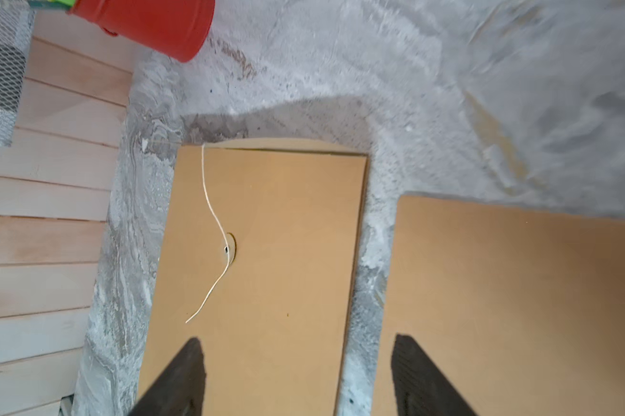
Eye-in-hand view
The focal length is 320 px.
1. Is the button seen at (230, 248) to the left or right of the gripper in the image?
Left.
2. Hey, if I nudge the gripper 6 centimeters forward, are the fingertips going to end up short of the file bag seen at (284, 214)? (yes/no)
Yes.
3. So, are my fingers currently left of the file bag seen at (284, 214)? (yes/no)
No.
